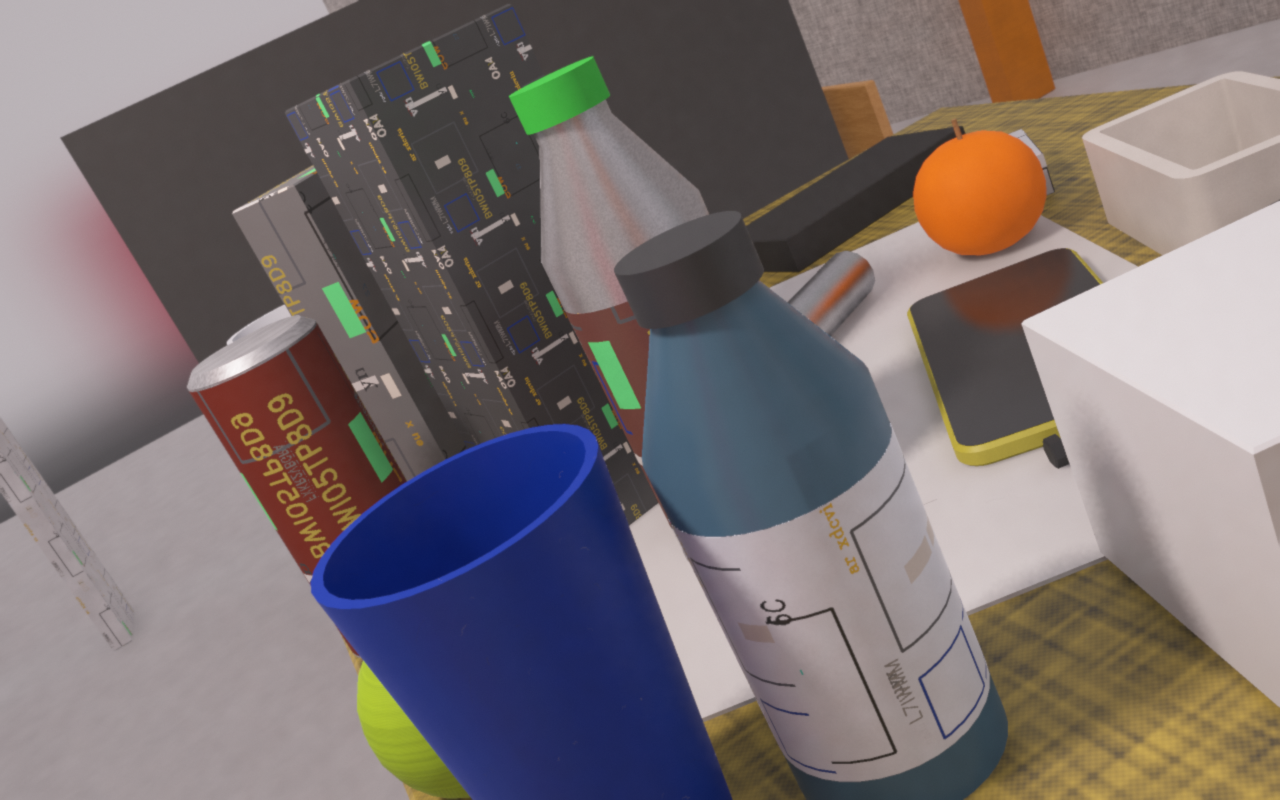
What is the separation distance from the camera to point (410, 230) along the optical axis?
434 mm

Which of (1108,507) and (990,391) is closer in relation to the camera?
(1108,507)

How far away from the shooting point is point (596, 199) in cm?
37.0

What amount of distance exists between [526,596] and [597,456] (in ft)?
0.118

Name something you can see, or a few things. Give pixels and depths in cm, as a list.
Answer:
- bottle (806, 529): 24.7 cm

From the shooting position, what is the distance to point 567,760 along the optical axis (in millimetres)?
251

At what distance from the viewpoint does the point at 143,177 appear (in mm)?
869

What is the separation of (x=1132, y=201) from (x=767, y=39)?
23.28 inches

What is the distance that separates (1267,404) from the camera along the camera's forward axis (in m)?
0.225

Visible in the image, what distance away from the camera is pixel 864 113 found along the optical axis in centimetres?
308.9

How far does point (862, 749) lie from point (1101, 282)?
28.0cm

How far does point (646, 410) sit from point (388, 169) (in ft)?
0.654

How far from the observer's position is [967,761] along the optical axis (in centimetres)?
27.4

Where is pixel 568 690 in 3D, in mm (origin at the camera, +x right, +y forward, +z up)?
(-15, 245, -61)

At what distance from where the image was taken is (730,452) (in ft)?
0.800

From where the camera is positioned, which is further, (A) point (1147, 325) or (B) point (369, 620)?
(A) point (1147, 325)

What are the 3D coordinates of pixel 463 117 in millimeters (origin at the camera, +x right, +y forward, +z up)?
(-64, 428, 103)
